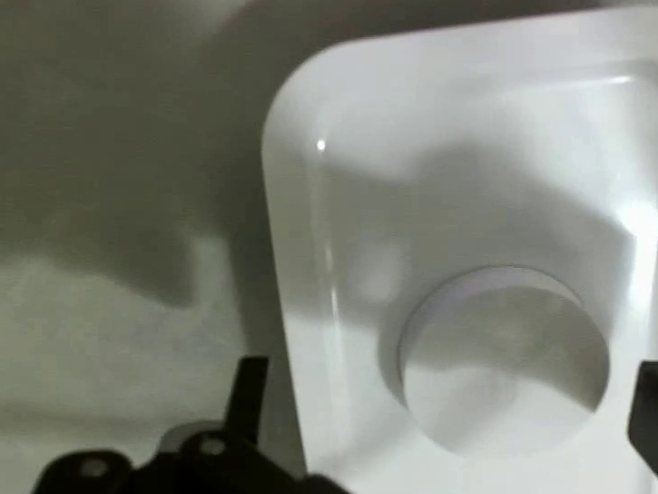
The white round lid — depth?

Approximately 16.4 centimetres.

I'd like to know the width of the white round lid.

Somewhere near 5.1 centimetres.

